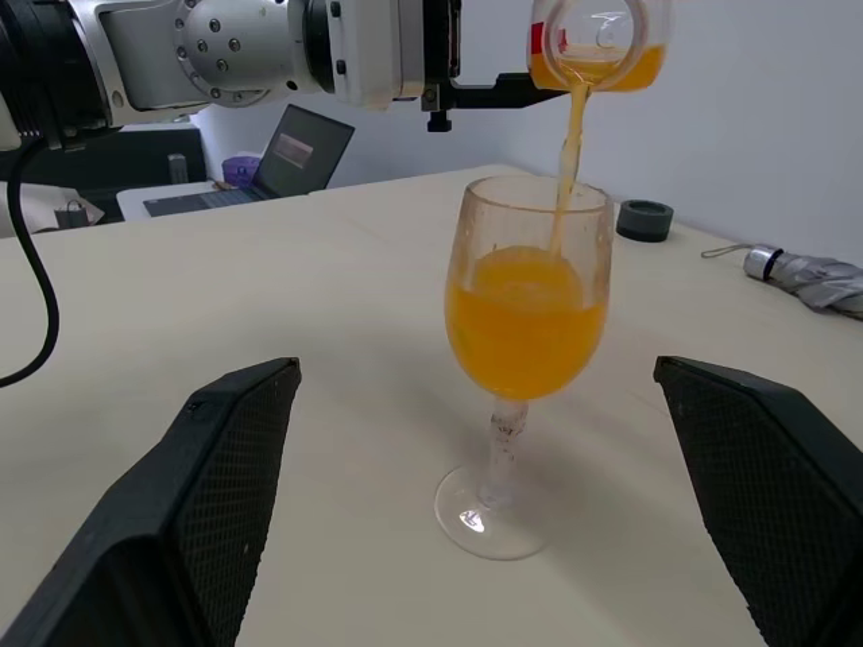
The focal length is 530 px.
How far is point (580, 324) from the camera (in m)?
0.218
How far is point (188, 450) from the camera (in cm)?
6.6
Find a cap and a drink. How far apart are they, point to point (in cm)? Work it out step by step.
Cap: pixel (642, 221), depth ≈ 65.4 cm
Drink: pixel (522, 330), depth ≈ 21.3 cm
Difference in the image plane ≈ 26.4 cm
Depth difference = 65.4 - 21.3 = 44.1 cm
Total distance = sqrt(difference in the image plane^2 + depth difference^2) = sqrt(26.4^2 + 44.1^2) = 51.4 cm
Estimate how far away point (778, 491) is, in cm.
6.8
